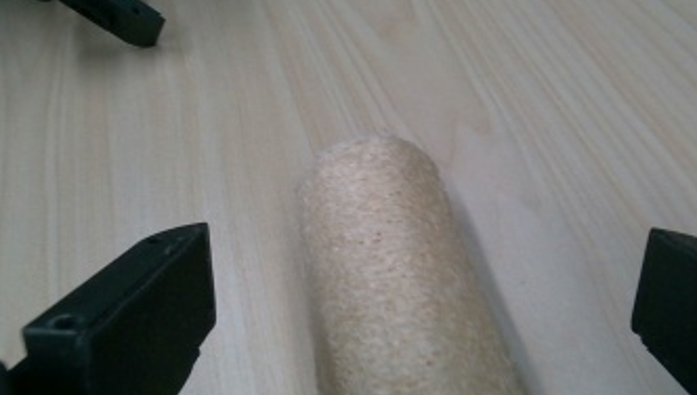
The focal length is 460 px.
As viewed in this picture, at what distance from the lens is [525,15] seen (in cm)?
21.4

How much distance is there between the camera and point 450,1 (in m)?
0.226

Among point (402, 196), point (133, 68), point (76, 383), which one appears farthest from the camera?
point (133, 68)

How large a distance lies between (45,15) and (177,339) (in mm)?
258

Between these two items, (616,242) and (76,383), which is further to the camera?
(616,242)

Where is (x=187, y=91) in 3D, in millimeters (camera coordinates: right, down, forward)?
(-73, -49, 215)

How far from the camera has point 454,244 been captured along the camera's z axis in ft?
0.384

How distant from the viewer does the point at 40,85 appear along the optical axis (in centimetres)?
23.0

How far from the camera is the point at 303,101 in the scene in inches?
8.00

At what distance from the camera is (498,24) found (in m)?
0.213

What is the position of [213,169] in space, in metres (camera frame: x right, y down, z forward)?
(-0.055, -0.011, 0.190)

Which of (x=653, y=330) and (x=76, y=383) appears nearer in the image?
(x=76, y=383)

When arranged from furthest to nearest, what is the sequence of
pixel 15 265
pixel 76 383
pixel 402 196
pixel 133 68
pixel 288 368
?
pixel 133 68, pixel 15 265, pixel 288 368, pixel 402 196, pixel 76 383

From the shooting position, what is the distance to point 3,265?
180 millimetres

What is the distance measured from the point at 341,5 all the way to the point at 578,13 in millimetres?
115

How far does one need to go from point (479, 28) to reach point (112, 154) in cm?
17.5

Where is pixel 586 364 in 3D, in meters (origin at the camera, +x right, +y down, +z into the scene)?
(0.073, 0.051, 0.134)

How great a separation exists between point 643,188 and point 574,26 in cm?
8.9

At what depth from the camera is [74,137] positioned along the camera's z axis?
0.687 ft

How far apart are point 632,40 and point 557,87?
4.6 centimetres

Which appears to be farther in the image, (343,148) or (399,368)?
(343,148)

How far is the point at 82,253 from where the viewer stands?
178 mm
